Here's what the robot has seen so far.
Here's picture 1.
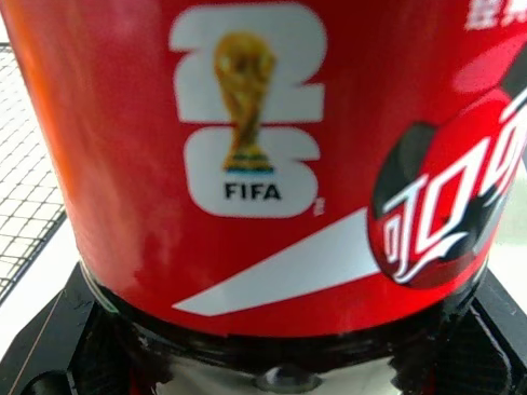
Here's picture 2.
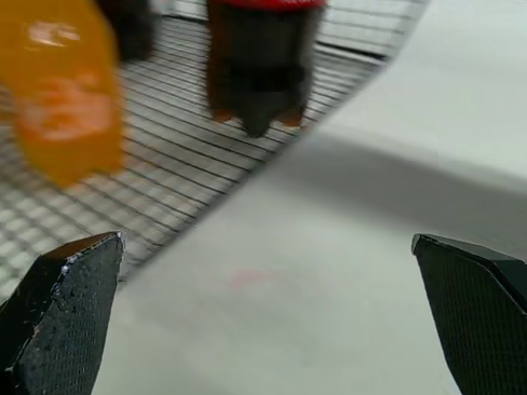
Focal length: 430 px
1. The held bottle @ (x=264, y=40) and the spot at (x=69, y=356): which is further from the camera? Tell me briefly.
Looks like the held bottle @ (x=264, y=40).
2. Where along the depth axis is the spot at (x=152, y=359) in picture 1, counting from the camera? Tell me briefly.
Roughly 58 millimetres.
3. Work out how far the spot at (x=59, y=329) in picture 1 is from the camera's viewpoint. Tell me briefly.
Around 60 millimetres.
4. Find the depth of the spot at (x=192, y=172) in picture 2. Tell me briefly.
About 248 millimetres from the camera.
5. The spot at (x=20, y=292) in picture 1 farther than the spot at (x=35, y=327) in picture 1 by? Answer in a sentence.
It's 116 millimetres deeper.
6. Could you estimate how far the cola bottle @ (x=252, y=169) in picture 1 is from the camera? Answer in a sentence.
The cola bottle @ (x=252, y=169) in picture 1 sits about 45 millimetres away.
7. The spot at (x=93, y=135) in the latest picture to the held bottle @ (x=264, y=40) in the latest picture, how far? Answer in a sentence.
My estimate is 99 millimetres.
